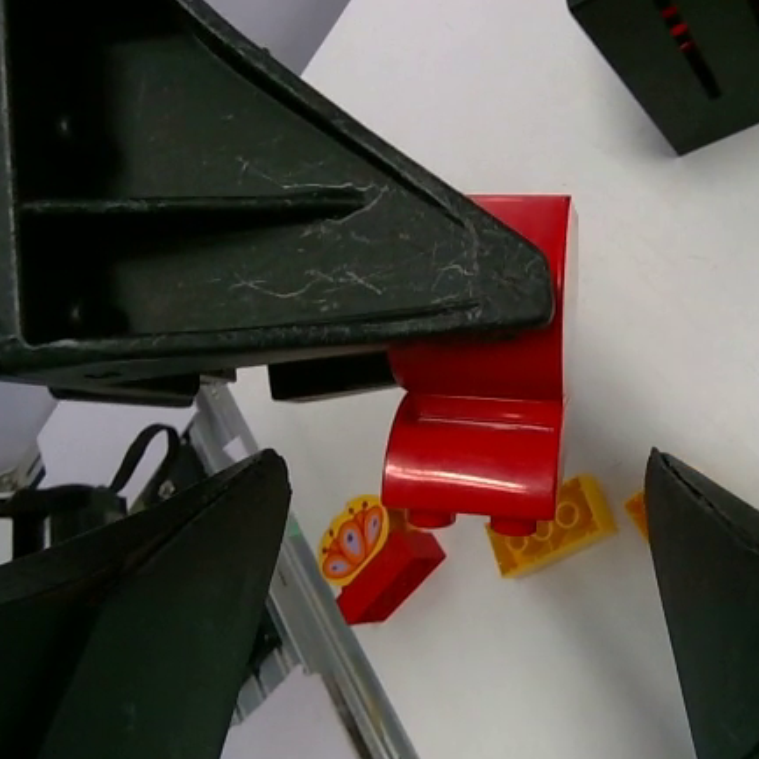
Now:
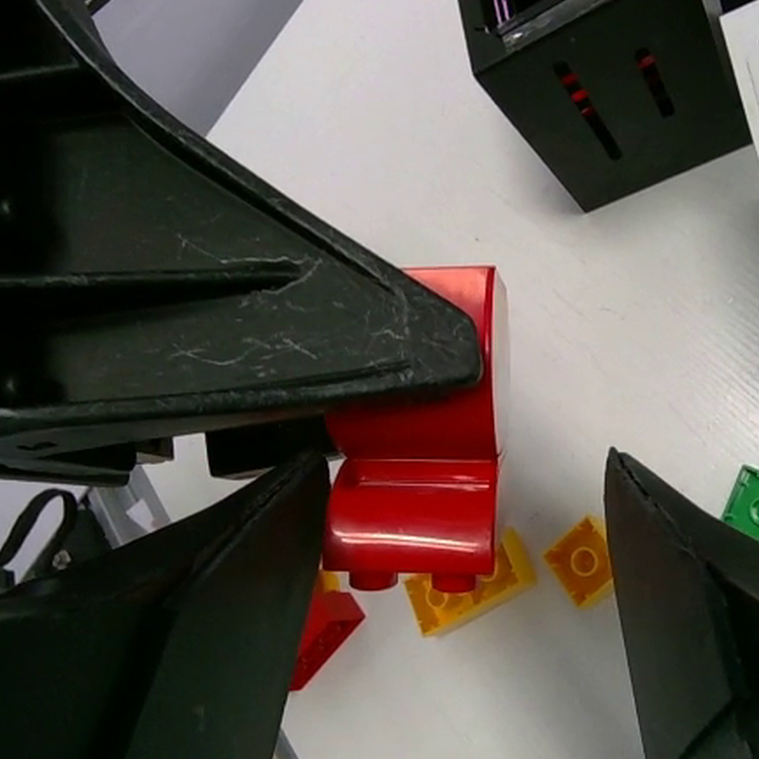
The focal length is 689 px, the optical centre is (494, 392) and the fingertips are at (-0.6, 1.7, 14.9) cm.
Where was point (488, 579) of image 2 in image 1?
[566, 525]
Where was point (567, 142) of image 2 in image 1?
[663, 80]
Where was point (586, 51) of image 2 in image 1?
out of view
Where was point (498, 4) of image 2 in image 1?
out of view
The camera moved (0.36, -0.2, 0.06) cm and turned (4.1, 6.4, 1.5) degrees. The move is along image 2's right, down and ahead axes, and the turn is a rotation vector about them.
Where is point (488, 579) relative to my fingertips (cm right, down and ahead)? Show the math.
In image 1: (566, 525)
Lens distortion: small
Without the rotation = (566, 525) rotated by (-4.1, -6.4, -1.5) degrees = (493, 575)
Shift in x = 493 - 488 = 5 px, too small to triangulate
Depth ≈ 34.4 cm
Right of the camera = (x - centre x) × depth / focal length = (488 - 494) × 34.4 / 689 = -0.3 cm
Down from the camera = (y - centre y) × depth / focal length = (579 - 392) × 34.4 / 689 = 9.3 cm
From the fingertips = (right, down, depth) - fingertips = (-0.3, 9.3, 34.4) - (-0.6, 1.7, 14.9) = (0.3, 7.6, 19.5) cm
Would the fingertips close on that exact spot? no
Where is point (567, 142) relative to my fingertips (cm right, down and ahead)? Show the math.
In image 1: (663, 80)
Lens distortion: small
Without the rotation = (663, 80) rotated by (-4.1, -6.4, -1.5) degrees = (572, 140)
Shift in x = 572 - 567 = 5 px, too small to triangulate
Depth ≈ 33.0 cm
Right of the camera = (x - centre x) × depth / focal length = (567 - 494) × 33.0 / 689 = 3.5 cm
Down from the camera = (y - centre y) × depth / focal length = (142 - 392) × 33.0 / 689 = -12.0 cm
From the fingertips = (right, down, depth) - fingertips = (3.5, -12.0, 33.0) - (-0.6, 1.7, 14.9) = (4.1, -13.7, 18.1) cm
Would the fingertips close on that exact spot? no
